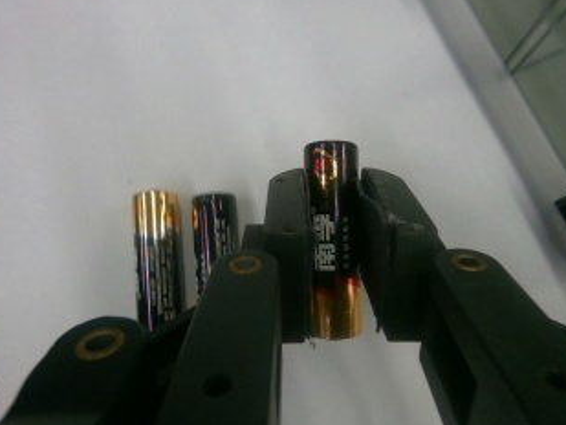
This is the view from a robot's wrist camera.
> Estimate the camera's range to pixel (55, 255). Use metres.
0.141 m
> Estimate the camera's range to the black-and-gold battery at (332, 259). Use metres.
0.094 m
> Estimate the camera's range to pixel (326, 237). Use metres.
0.096 m
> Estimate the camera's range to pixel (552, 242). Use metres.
0.121 m
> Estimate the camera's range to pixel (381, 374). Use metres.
0.123 m
